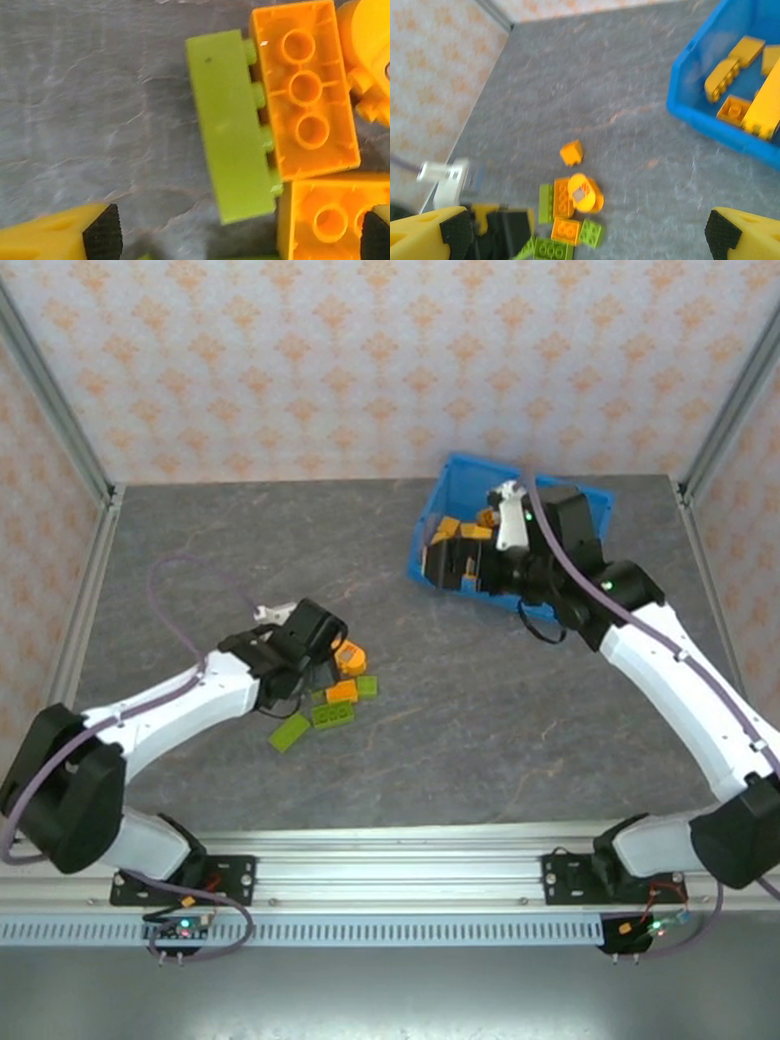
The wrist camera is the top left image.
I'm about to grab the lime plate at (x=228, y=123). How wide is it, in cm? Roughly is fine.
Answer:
The real width of the lime plate at (x=228, y=123) is roughly 2 cm.
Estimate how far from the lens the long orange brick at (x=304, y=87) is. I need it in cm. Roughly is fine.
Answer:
The camera is separated from the long orange brick at (x=304, y=87) by 16 cm.
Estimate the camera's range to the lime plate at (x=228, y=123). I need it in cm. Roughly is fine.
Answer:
Seen from the camera, the lime plate at (x=228, y=123) lies at a depth of 14 cm.
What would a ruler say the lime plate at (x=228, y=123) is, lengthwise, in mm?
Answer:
End to end, the lime plate at (x=228, y=123) spans about 64 mm.
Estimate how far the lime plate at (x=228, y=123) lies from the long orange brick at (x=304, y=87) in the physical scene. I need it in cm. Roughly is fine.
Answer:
The 3D distance between the long orange brick at (x=304, y=87) and the lime plate at (x=228, y=123) comes to 3 cm.
